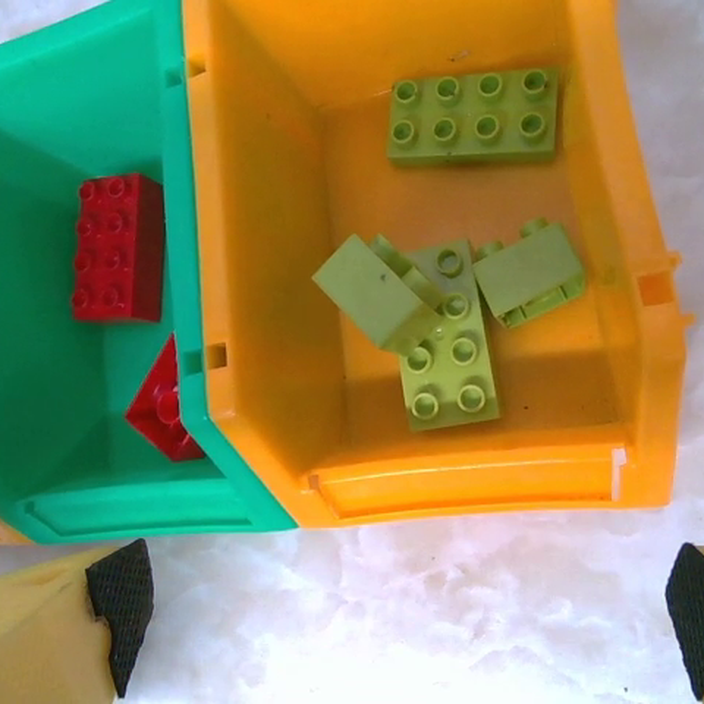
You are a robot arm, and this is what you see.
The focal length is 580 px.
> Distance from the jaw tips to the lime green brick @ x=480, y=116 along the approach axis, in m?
0.159
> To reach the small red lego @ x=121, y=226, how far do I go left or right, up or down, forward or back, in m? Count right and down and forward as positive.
-0.121, -0.016, 0.178
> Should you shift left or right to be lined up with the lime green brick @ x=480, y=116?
right
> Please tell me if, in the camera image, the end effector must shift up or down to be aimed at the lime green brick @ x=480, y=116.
up
